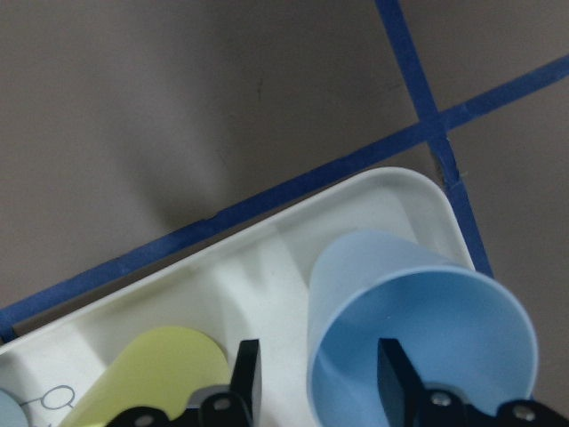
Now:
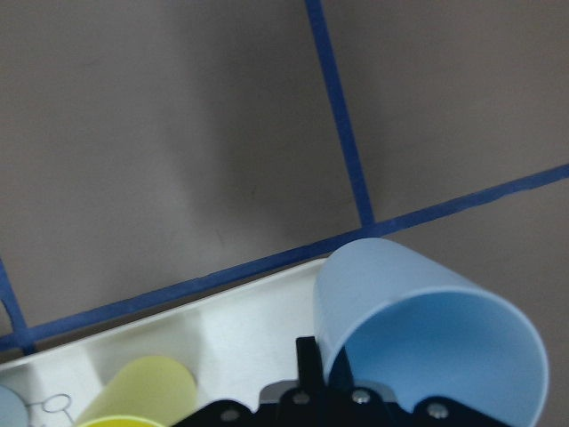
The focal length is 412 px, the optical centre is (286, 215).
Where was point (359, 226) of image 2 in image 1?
[415, 120]
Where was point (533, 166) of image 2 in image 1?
out of view
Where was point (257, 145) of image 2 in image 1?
[255, 19]
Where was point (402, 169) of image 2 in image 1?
[470, 26]
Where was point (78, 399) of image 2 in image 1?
[81, 389]
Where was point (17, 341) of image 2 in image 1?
out of view
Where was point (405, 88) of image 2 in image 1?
out of view
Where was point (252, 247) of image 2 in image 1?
[269, 169]
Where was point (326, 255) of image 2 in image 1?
[373, 167]
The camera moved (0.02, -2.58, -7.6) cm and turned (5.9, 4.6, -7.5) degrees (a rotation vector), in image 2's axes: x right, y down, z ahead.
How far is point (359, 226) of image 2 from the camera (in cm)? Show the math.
In image 1: (415, 120)
Lens distortion: small
Without the rotation = (415, 120) rotated by (-5.9, -4.6, 7.5) degrees = (386, 180)
Shift in y = 180 − 226 = -46 px
Pixels from centre = 180 − 215 = -35 px
Depth = (focal length × move down − pixels from centre × move ahead) ÷ shift = (412 × (-2.58) − (-35) × (-7.6)) ÷ (-46) = (-1062.96 − 266) ÷ (-46) = -1328.96 ÷ (-46) = 28.9 cm
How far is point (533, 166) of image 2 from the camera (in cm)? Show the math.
In image 1: out of view, so can't triangulate
Estimated depth ≈ 29.5 cm
